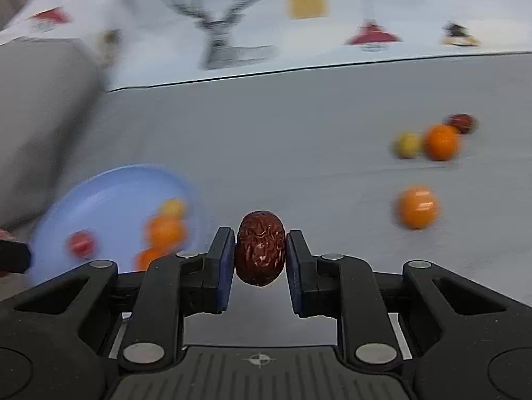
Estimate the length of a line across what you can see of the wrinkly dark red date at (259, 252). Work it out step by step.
Real span ≈ 2.7 cm
Opposite edges: (258, 286), (262, 210)
Apparent span = √((262 - 258)² + (286 - 210)²) = 76 px
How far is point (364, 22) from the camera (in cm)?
59.8
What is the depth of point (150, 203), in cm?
41.2
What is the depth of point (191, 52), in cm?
66.4
